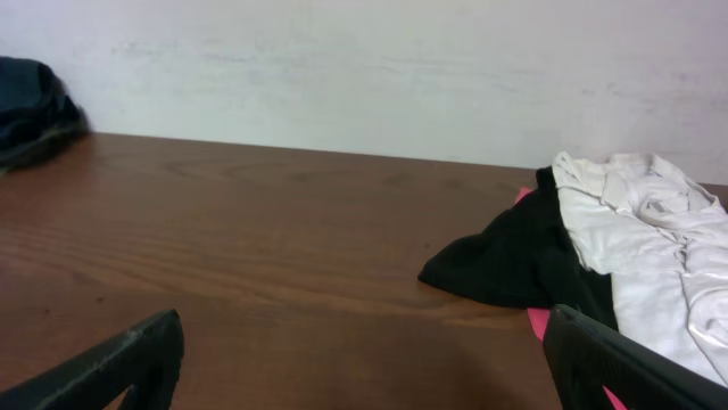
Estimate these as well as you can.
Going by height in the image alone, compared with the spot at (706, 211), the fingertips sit lower.
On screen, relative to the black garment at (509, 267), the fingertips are lower.
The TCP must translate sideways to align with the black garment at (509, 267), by 14cm to the right.
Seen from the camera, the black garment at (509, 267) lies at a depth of 36cm.
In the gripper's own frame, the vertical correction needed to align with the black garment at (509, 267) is 13cm down.
